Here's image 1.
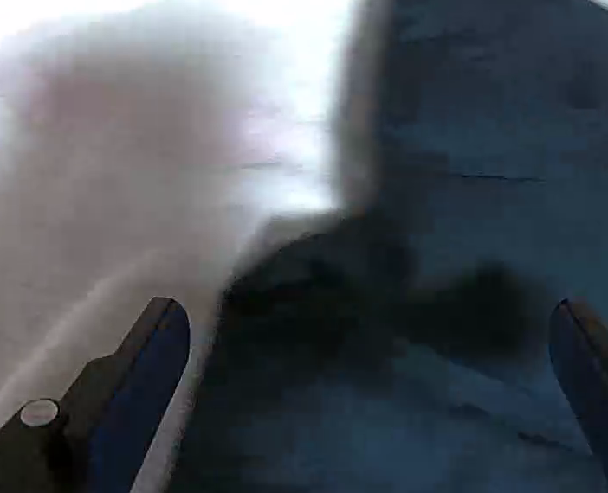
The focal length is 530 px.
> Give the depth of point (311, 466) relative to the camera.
roughly 141 millimeters
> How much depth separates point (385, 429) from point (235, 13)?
roughly 70 millimeters
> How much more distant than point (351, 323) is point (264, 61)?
roughly 55 millimeters
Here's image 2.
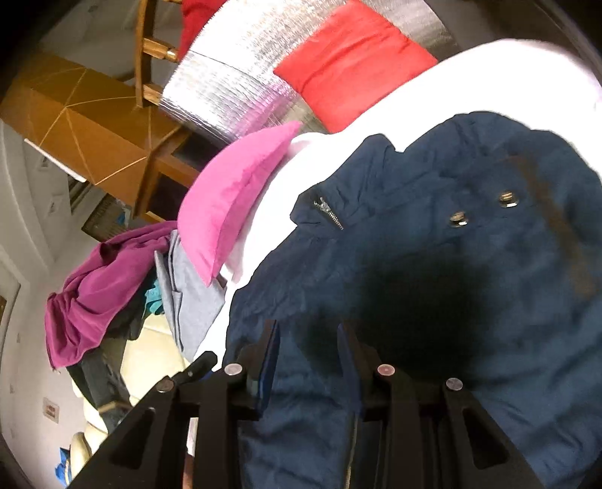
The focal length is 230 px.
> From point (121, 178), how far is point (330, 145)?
roughly 915 millimeters
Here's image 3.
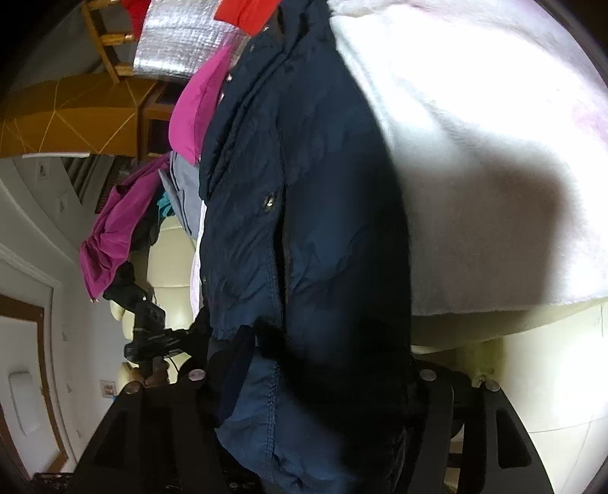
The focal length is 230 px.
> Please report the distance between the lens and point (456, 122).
roughly 68 millimeters
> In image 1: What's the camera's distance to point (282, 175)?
roughly 194 millimeters
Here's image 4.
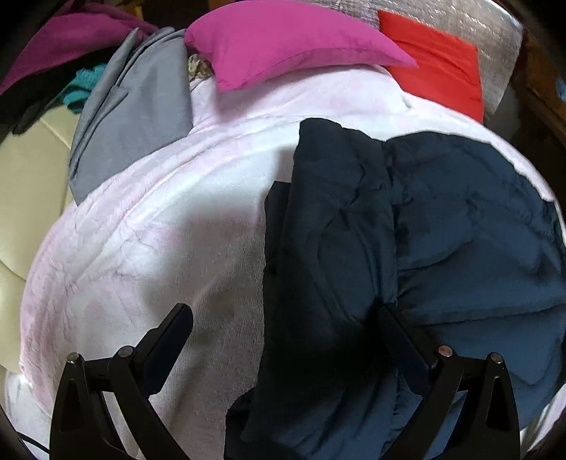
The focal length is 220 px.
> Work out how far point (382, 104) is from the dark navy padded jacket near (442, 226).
roughly 334 millimeters
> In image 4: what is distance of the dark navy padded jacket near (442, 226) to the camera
roughly 115 millimeters
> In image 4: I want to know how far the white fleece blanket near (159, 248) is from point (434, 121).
roughly 525 millimeters
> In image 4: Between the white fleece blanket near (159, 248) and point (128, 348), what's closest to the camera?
point (128, 348)
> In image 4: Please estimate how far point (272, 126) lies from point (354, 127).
roughly 129 millimeters
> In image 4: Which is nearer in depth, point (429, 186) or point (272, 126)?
point (429, 186)
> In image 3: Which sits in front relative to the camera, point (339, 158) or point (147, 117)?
point (339, 158)
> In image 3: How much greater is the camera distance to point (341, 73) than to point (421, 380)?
roughly 41 millimeters
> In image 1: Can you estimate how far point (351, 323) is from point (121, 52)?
roughly 144 millimeters
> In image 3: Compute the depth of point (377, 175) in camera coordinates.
roughly 99 millimeters
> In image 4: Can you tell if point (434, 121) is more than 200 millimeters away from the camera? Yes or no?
yes
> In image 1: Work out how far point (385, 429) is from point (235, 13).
roughly 181 millimeters
